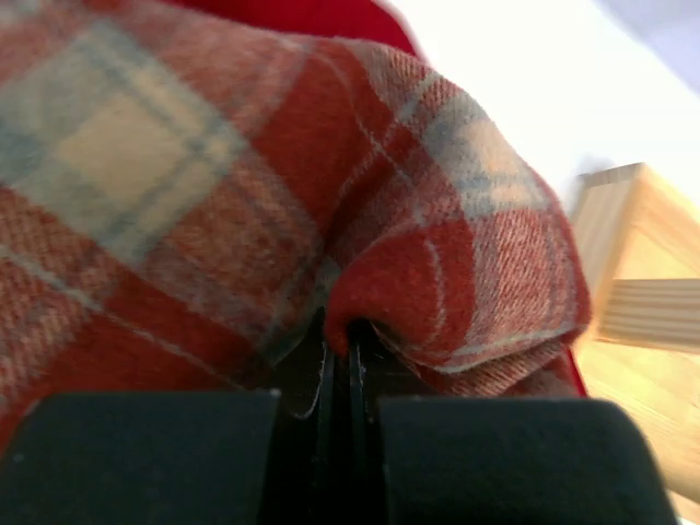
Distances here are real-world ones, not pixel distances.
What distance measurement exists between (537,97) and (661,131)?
0.150 meters

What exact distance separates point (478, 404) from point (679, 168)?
49.6 centimetres

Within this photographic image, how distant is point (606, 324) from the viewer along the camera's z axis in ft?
1.004

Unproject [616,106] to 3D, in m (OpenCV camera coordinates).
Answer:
(0.239, -0.145, 0.382)

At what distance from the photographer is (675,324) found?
0.873ft

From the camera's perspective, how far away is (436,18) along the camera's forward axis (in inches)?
12.51

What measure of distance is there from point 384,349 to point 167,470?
0.242 feet

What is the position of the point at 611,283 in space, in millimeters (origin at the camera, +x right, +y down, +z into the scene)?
(191, 13, 311)

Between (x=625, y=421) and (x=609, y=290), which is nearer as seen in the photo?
(x=625, y=421)

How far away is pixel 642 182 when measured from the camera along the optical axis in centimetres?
32.4

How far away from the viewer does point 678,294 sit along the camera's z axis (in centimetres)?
27.3

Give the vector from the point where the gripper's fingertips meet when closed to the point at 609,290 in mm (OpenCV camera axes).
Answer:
(191, -2, 161)

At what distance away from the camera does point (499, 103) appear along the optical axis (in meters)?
0.338

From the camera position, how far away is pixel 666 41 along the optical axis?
0.385 m

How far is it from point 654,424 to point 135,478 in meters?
0.040

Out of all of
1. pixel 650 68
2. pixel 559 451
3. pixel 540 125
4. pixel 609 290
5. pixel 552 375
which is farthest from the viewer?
pixel 650 68

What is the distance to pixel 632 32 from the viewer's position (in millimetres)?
388

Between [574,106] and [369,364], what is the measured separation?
0.366 m

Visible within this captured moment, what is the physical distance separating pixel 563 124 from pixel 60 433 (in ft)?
1.340

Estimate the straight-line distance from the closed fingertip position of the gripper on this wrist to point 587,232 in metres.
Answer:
0.281

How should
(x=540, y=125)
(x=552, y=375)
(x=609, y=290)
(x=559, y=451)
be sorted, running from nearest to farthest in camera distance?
1. (x=559, y=451)
2. (x=552, y=375)
3. (x=609, y=290)
4. (x=540, y=125)

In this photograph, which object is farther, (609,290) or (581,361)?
(581,361)

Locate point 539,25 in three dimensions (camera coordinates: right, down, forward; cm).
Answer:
(15.7, -20.1, 35.1)

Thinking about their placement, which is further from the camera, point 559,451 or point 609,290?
point 609,290

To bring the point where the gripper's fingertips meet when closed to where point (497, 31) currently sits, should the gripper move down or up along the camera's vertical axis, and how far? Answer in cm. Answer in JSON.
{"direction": "up", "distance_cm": 20.7}

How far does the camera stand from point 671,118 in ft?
1.333

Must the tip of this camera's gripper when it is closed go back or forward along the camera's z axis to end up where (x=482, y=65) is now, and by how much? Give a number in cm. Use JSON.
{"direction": "forward", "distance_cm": 18.3}
